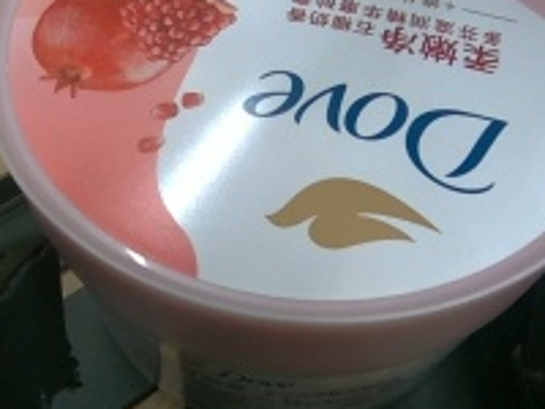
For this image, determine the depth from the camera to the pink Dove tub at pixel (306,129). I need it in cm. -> 8.1cm
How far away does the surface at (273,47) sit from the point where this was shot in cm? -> 8.9cm
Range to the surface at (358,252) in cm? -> 7.2cm
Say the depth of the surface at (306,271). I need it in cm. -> 7.0cm
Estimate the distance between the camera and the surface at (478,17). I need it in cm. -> 9.3cm
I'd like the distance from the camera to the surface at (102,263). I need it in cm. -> 6.4cm
